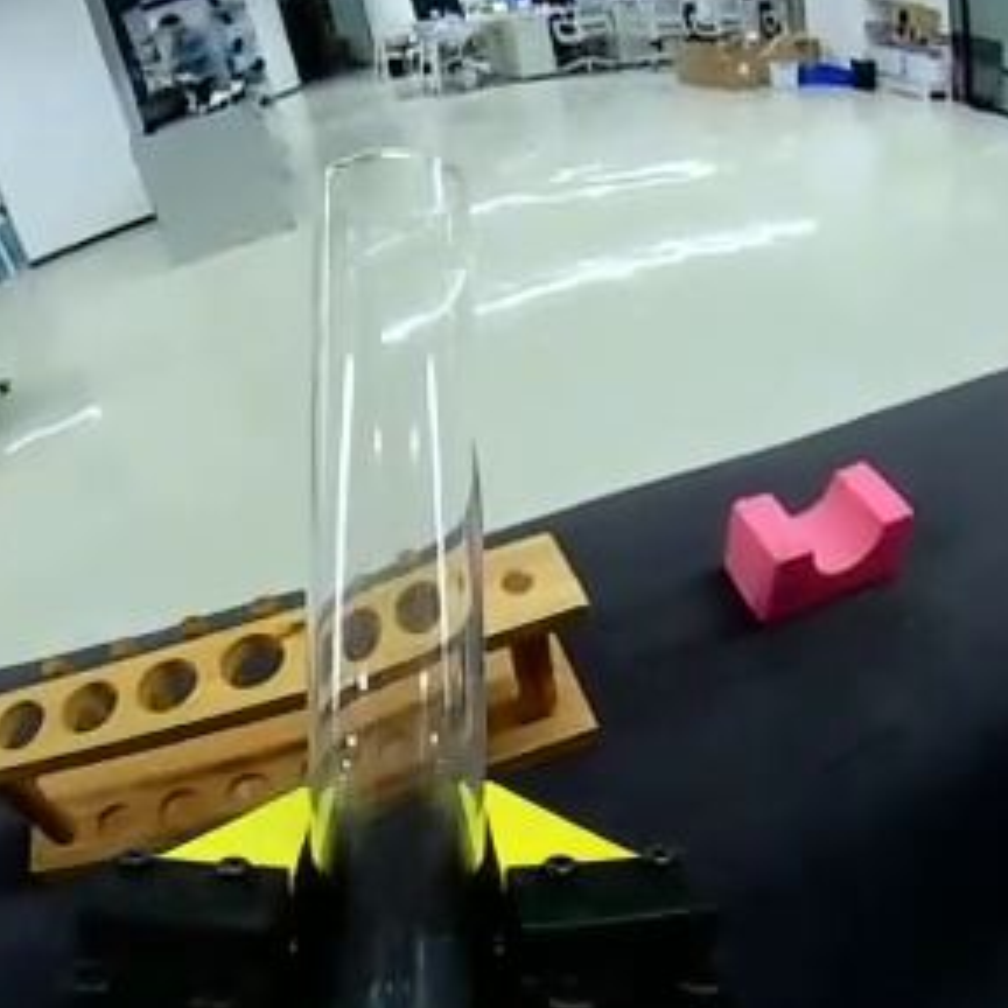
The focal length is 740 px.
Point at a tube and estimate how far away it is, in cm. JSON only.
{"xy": [400, 705], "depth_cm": 9.5}
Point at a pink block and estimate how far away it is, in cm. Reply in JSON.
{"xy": [841, 547], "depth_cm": 29.0}
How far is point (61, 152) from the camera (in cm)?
393.7
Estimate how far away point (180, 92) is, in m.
4.120
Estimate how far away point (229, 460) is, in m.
2.022
